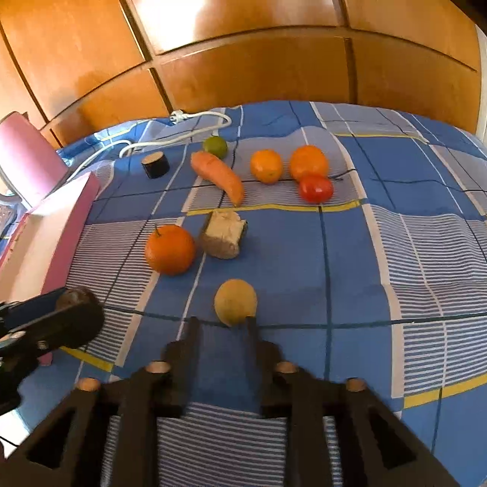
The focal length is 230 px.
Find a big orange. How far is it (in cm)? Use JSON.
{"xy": [170, 253], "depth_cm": 15.8}
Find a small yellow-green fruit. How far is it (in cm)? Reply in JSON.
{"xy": [236, 301], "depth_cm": 12.6}
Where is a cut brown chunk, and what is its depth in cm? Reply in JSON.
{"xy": [223, 234], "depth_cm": 15.6}
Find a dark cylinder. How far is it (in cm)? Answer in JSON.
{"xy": [155, 165], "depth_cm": 27.5}
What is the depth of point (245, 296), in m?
0.127
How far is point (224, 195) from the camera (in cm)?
22.7
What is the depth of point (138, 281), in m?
0.181
